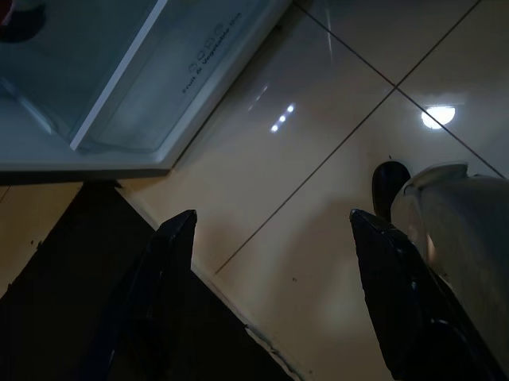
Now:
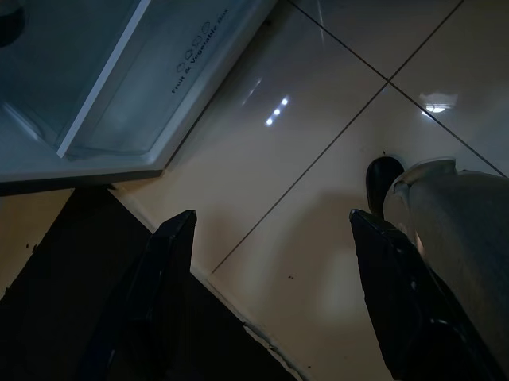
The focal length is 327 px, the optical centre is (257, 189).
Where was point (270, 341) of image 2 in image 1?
[272, 344]
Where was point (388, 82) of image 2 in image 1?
[395, 88]
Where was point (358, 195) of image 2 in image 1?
[363, 200]
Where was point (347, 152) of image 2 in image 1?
[353, 157]
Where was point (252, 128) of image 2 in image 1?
[258, 133]
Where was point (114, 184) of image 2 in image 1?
[122, 182]
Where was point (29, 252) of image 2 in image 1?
[33, 248]
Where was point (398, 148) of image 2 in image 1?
[404, 154]
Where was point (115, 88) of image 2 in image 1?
[129, 85]
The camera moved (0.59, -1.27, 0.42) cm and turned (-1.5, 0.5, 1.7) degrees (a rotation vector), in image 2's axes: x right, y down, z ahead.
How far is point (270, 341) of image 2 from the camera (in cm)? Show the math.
Same point in image 1: (272, 344)
Lens distortion: small
Corrected for the turn = (272, 344) rotated by (1.5, -0.5, -1.7) degrees = (273, 333)
Parallax in y = 333 − 341 = -8 px, too small to triangulate
Depth ≈ 64.9 cm
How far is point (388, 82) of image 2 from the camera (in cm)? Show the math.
Same point in image 1: (395, 88)
Lens distortion: small
Corrected for the turn = (395, 88) rotated by (1.5, -0.5, -1.7) degrees = (390, 75)
Parallax in y = 75 − 82 = -7 px, too small to triangulate
Depth ≈ 55.5 cm
